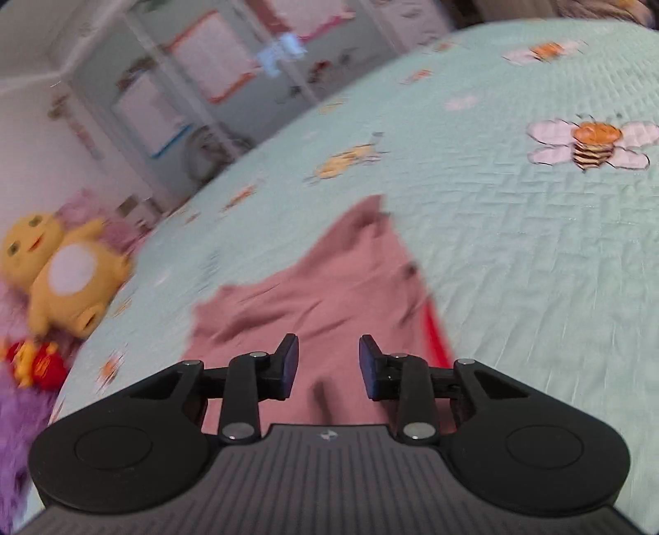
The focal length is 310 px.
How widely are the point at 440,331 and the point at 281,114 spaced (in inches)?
82.28

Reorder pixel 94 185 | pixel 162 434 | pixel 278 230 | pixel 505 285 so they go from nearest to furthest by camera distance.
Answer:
1. pixel 162 434
2. pixel 505 285
3. pixel 278 230
4. pixel 94 185

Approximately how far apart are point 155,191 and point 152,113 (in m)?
0.631

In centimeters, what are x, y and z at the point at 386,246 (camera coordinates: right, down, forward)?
(4.1, -1.7, 22.7)

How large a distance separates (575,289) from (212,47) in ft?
7.445

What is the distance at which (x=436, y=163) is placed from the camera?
0.290 m

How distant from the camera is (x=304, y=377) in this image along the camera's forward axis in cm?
15.3

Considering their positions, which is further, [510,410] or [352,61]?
[352,61]

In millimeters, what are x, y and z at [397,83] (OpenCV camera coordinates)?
(163, -462, 653)

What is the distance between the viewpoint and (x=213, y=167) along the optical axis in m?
2.096

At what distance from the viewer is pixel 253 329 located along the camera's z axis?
0.753ft

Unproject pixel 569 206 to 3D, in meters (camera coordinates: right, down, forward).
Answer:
(0.158, -0.041, 0.157)

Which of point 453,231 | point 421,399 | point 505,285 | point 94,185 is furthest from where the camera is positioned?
point 94,185

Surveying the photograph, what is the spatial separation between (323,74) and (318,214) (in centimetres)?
183.1

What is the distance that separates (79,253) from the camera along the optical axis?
2.945 feet

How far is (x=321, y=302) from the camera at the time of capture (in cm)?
22.1

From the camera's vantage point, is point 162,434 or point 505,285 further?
point 505,285

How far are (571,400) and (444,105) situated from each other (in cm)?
42.9

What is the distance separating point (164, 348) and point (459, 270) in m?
0.372

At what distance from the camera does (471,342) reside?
145 mm

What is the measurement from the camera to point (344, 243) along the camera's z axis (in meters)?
0.250

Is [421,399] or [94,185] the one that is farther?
[94,185]

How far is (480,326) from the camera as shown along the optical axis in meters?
0.148
